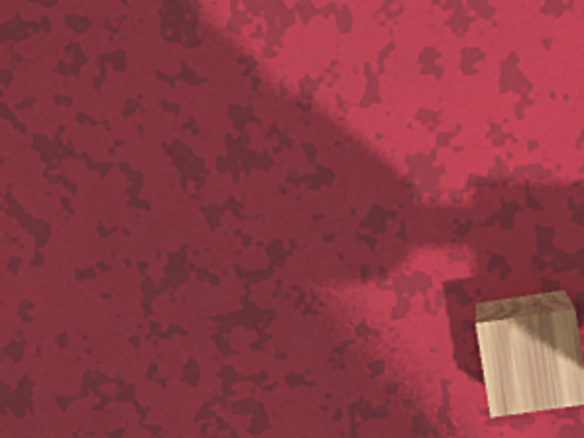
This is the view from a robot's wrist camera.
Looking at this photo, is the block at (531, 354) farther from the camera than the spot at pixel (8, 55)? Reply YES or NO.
NO.
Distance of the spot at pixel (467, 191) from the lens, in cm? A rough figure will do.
It's roughly 20 centimetres from the lens.
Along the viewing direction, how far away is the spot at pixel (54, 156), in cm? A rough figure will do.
Depth: 22 centimetres.
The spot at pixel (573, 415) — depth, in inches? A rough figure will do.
I'd estimate 8 inches.
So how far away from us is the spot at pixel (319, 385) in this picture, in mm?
About 213 millimetres.
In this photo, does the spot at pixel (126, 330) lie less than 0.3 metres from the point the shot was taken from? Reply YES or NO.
YES.
